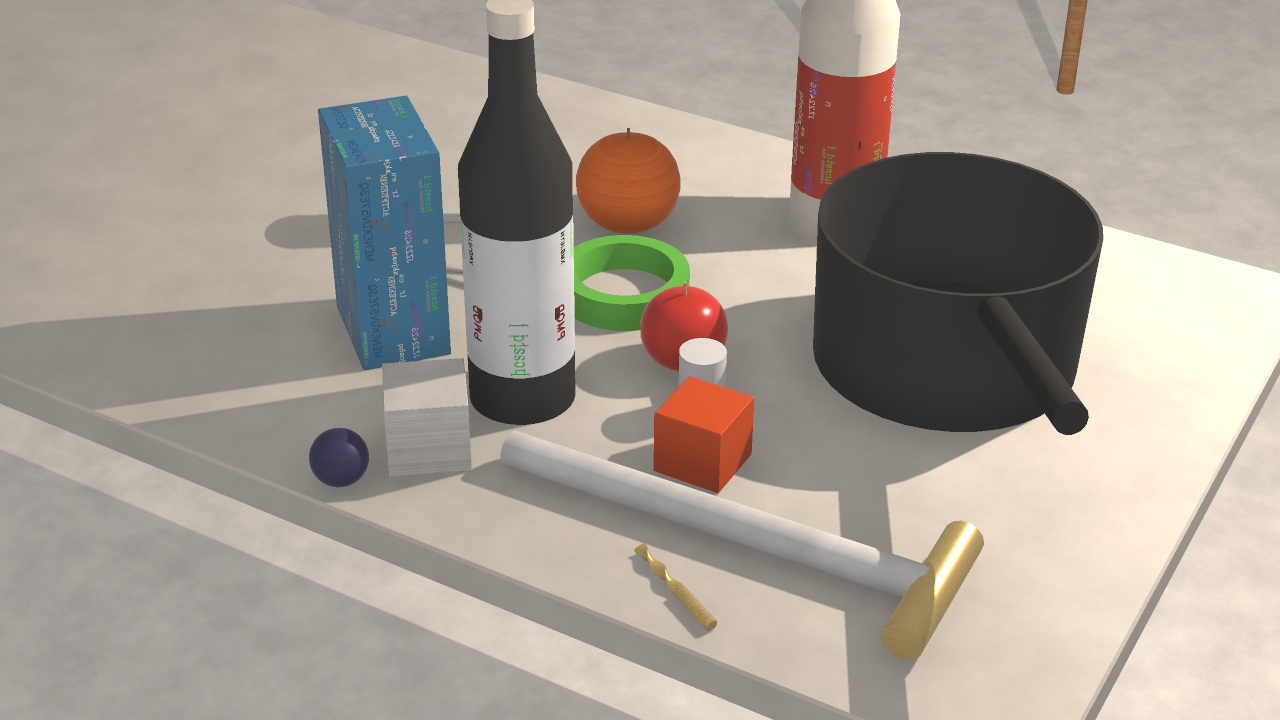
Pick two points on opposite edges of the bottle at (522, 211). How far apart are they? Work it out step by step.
Real span ≈ 7.4 cm
Edges: (460, 213), (572, 211)
Apparent span = √((572 − 460)² + (213 − 211)²) = 112 px
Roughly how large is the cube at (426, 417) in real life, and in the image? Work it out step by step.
Real span ≈ 7.6 cm
Edges: (423, 361), (430, 473)
Apparent span = √((430 − 423)² + (473 − 361)²) = 112 px
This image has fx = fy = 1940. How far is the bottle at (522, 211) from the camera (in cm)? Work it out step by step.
Depth = focal length × real span ÷ apparent span = 1940 × 7.4 ÷ 112 = 128.2 cm
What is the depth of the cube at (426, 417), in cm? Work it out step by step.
Depth = focal length × real span ÷ apparent span = 1940 × 7.6 ÷ 112 = 131.6 cm
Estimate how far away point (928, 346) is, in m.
1.319
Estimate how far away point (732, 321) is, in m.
1.470
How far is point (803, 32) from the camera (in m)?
1.486
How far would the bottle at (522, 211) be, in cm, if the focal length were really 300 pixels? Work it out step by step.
Depth = focal length × real span ÷ apparent span = 300 × 7.4 ÷ 112 = 19.8 cm
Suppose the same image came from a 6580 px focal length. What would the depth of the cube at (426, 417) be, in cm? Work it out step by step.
Depth = focal length × real span ÷ apparent span = 6580 × 7.6 ÷ 112 = 446.5 cm
